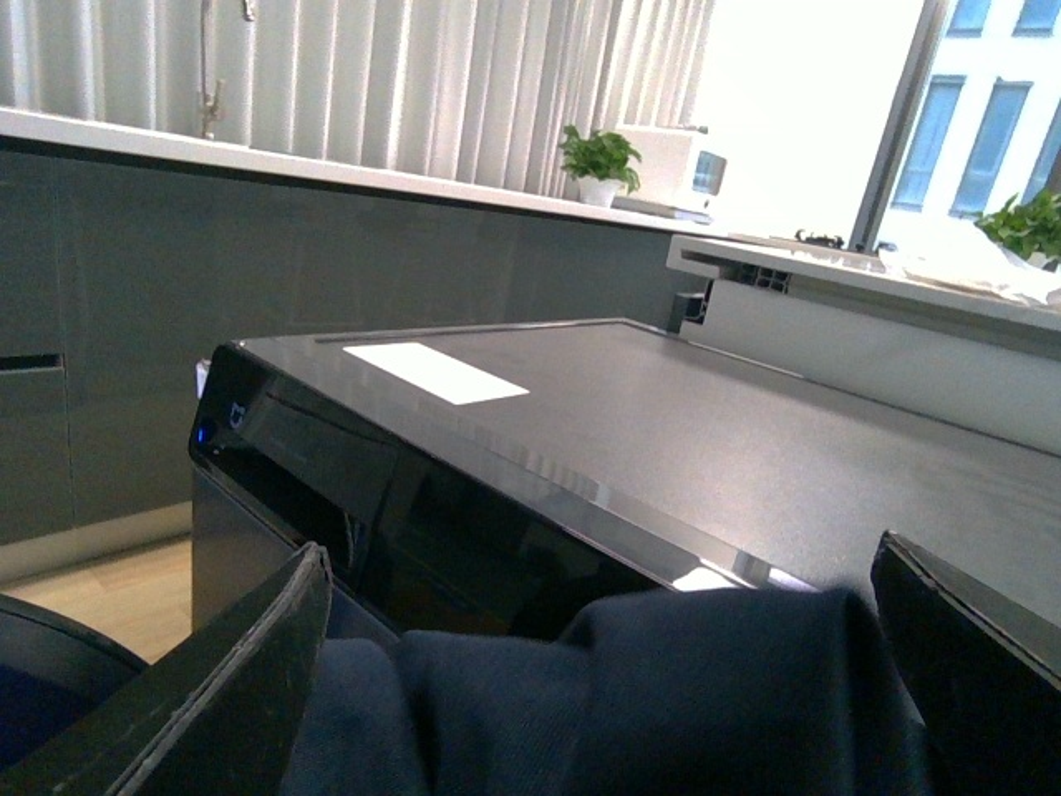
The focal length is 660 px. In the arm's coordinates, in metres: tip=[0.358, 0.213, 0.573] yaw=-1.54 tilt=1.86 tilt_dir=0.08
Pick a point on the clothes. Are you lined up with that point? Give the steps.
Clothes: at (663, 695)
Going straight down, the gripper lands at: (537, 758)
Error right in the image ≈ 0.017 m
Error up in the image ≈ -0.002 m
Image right, in the arm's axes = (cos(yaw), sin(yaw)) = (cos(-1.54), sin(-1.54)) = (0.031, -1.000)
Image up, in the arm's axes = (-sin(yaw), cos(yaw)) = (1.000, 0.031)
Move = error right × image right + error up × image up = 0.017 × (0.031, -1.000) + (-0.002) × (1.000, 0.031) = (-0.001, -0.017) m
New position = tip + move = (0.358, 0.213) + (-0.001, -0.017) = (0.357, 0.196) m
Length of the move = √((-0.001)² + (-0.017)²) = 0.017 m
Lined up (within 0.02 m)? 0.017 < 0.02, so yes
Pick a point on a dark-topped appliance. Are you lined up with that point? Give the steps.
Dark-topped appliance: at (697, 415)
Going straight down, the gripper lands at: (537, 758)
Error right in the image ≈ 0.137 m
Error up in the image ≈ 0.408 m
Image right, in the arm's axes = (cos(yaw), sin(yaw)) = (cos(-1.54), sin(-1.54)) = (0.031, -1.000)
Image up, in the arm's axes = (-sin(yaw), cos(yaw)) = (1.000, 0.031)
Move = error right × image right + error up × image up = 0.137 × (0.031, -1.000) + 0.408 × (1.000, 0.031) = (0.412, -0.124) m
New position = tip + move = (0.358, 0.213) + (0.412, -0.124) = (0.770, 0.089) m
Length of the move = √(0.412² + (-0.124)²) = 0.430 m
Lined up (within 0.02 m)? 0.430 ≥ 0.02, so no
